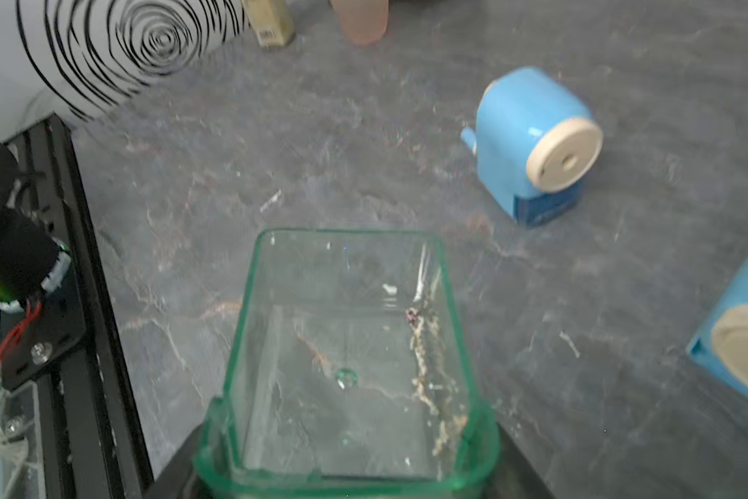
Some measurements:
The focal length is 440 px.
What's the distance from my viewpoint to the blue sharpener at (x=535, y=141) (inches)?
10.5

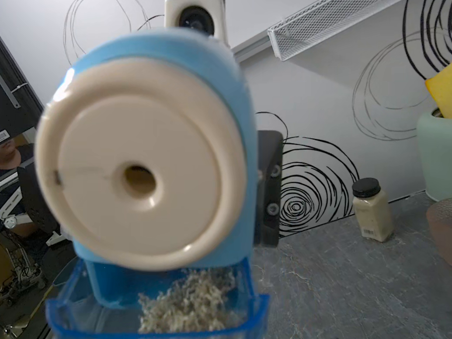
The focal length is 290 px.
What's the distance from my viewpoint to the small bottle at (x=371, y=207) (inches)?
20.1

